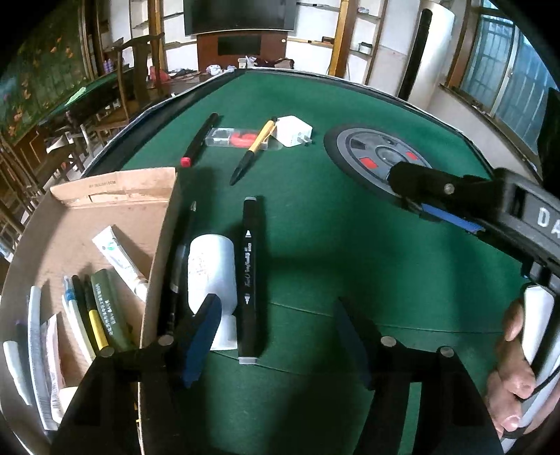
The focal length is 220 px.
Prompt: What's the depth of the black marker seen at column 249, row 277 in this frame, in inches? Answer in a sentence.
Response: The estimated depth of the black marker seen at column 249, row 277 from the camera is 6.1 in.

Prompt: Tell me the distance from the viewpoint to the white charger seen at column 292, row 135. (Unit: inches) Answer in a sentence.
Response: Seen from the camera, the white charger seen at column 292, row 135 lies at a depth of 10.6 in.

Prompt: From the white bottle seen at column 210, row 273, how far is the cardboard box seen at column 115, row 186, in inches? Answer in a sentence.
Response: The 3D distance between the white bottle seen at column 210, row 273 and the cardboard box seen at column 115, row 186 comes to 6.3 in.

Prompt: By what amount is the red-tipped black pen seen at column 200, row 140 deeper than the white bottle seen at column 210, row 273, in inches? Answer in a sentence.
Response: Seen from the camera, the red-tipped black pen seen at column 200, row 140 lies further off than the white bottle seen at column 210, row 273 by about 4.9 in.

Prompt: Order the thin black pen seen at column 179, row 266 and the yellow-and-black pen seen at column 254, row 151 by distance to the camera: which is closest? Answer in a sentence.
Response: Between the thin black pen seen at column 179, row 266 and the yellow-and-black pen seen at column 254, row 151, the one closer to the camera is the thin black pen.

Prompt: Which is nearer to the camera, would you say: pixel column 326, row 118 or the cardboard box seen at column 115, row 186? Answer in a sentence.
Response: Of the two, pixel column 326, row 118 and the cardboard box seen at column 115, row 186, the one nearest the camera is the cardboard box seen at column 115, row 186.

